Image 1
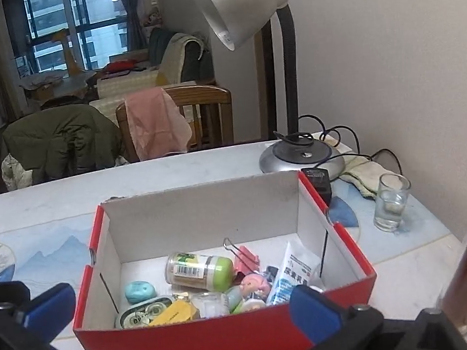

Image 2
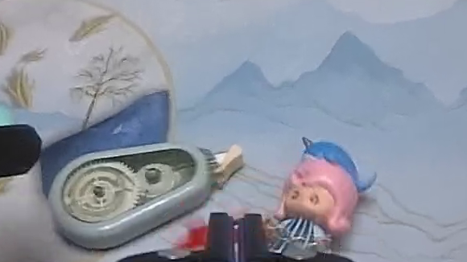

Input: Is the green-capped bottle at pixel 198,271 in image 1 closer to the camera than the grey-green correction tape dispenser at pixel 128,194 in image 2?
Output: No.
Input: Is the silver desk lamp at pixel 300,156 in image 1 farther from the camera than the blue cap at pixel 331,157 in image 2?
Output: Yes.
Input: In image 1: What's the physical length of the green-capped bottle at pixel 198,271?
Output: 86 millimetres.
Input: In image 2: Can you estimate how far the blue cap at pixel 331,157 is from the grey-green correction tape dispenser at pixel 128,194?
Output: 98 millimetres.
